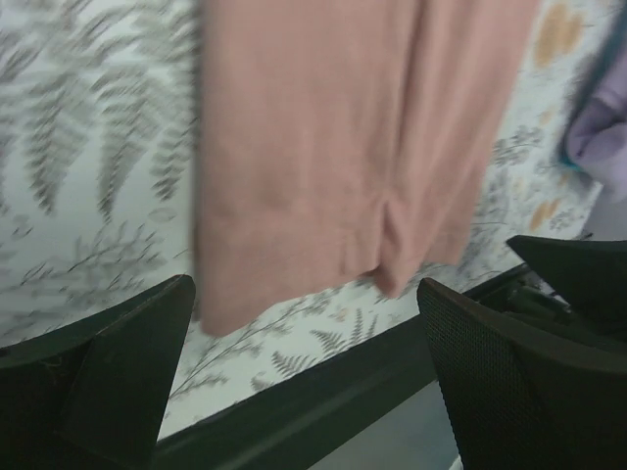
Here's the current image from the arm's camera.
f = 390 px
Q: Estimate the left/right move needed to align the gripper with the pink cloth located at 351,112.
a) 24 mm right
b) 24 mm left
A: a)
Q: Determine if the end effector, advanced 40 mm along its pointing direction, would still be short of the pink cloth located at 351,112.
a) No
b) Yes
A: b)
